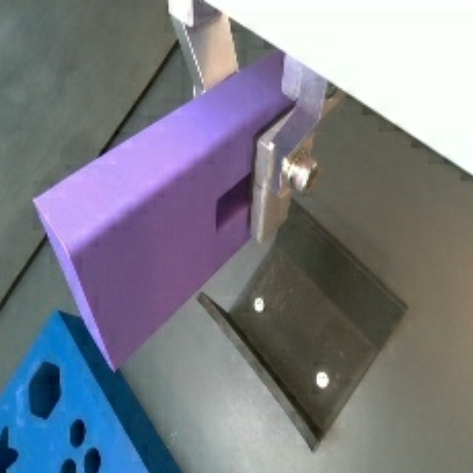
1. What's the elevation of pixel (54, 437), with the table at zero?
Its height is 0.050 m.
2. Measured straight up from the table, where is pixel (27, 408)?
It's 0.050 m up.
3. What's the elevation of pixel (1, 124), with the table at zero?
Its height is 0.083 m.
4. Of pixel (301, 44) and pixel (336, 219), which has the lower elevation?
Pixel (336, 219) is lower.
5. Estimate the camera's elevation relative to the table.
The camera is at 0.307 m.
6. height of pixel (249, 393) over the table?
It's 0.000 m up.
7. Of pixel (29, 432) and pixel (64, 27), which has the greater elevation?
Pixel (64, 27) is higher.
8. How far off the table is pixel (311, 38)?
Its height is 0.246 m.
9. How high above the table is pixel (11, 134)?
It's 0.073 m up.
